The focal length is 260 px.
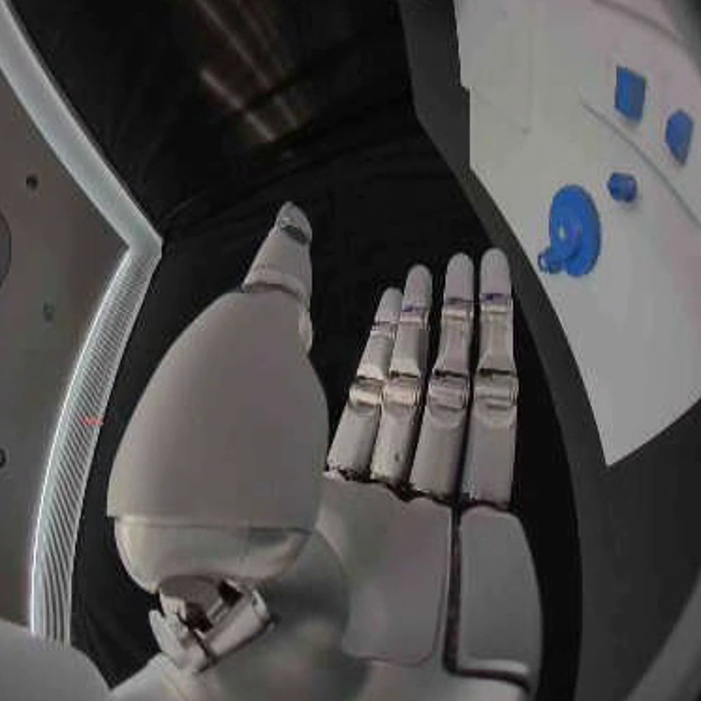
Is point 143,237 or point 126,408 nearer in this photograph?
point 126,408

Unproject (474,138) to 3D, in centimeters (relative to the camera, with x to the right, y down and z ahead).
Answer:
(19.5, -24.8, 30.5)

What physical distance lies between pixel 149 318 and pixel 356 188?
131.3cm

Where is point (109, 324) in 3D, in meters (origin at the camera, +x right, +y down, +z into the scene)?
(-1.422, -0.105, 1.066)

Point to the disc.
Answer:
(568, 228)

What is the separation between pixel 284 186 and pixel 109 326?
49.56 inches

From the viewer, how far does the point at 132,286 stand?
1218 mm

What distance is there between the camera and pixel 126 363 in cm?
109.0

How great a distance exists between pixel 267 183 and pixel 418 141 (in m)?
0.863

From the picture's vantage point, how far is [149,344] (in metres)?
1.092

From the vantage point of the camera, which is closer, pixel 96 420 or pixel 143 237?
pixel 96 420

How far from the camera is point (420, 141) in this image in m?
1.134

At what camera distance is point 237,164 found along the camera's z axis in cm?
117.0

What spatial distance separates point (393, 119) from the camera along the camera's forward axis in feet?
3.407

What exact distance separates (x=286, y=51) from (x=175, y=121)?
688mm

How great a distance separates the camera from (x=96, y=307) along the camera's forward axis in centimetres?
99.6

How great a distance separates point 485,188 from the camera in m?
0.337
